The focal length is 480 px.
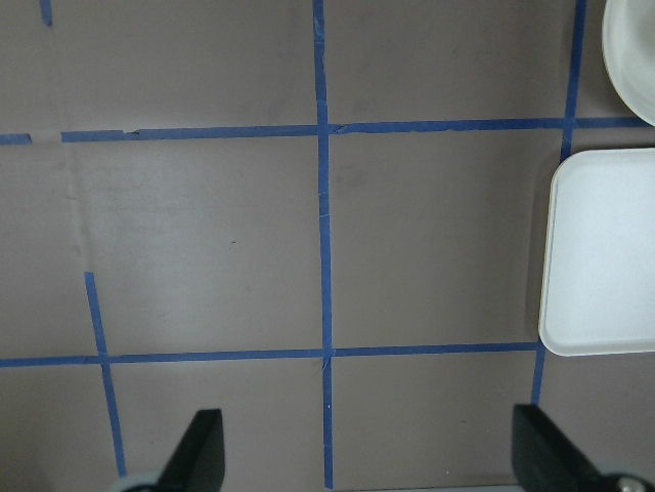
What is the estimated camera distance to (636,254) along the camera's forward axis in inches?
19.32

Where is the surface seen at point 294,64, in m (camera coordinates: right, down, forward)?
(-0.031, -0.166, 0.431)

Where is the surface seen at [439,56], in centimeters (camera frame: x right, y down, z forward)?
(10.1, -17.3, 43.1)

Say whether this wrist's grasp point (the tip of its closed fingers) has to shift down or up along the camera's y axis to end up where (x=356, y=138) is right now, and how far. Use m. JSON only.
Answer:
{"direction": "up", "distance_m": 0.161}

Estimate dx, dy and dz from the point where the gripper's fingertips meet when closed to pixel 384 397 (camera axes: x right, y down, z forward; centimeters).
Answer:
(5.1, 11.2, 37.9)

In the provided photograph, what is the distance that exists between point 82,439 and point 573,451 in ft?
1.890

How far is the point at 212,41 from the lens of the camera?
42.3 centimetres

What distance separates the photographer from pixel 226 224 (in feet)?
1.556

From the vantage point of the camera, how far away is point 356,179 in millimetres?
463

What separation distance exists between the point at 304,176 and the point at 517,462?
355 millimetres

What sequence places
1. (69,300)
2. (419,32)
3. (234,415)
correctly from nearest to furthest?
(419,32) → (69,300) → (234,415)

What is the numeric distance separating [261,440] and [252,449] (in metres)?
0.017

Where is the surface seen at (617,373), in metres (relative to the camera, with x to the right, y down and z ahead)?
(0.328, 0.143, 0.537)

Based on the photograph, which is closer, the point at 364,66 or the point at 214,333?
the point at 364,66

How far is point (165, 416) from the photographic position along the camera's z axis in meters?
0.539

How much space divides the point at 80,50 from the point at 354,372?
0.417m

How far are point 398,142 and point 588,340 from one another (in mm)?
305

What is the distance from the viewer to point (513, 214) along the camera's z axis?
478 millimetres

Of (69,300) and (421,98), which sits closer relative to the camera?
(421,98)

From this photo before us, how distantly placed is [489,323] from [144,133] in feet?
1.315

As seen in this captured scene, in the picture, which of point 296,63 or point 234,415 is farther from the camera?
point 234,415

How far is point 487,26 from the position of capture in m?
0.424

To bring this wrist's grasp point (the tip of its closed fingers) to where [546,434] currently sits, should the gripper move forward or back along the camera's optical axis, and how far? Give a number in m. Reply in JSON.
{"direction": "back", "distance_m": 0.034}

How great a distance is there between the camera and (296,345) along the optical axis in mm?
517

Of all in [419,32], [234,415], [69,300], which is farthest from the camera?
[234,415]

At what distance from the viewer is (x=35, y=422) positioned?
538mm

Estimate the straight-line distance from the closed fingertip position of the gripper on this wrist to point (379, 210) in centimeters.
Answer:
32.9
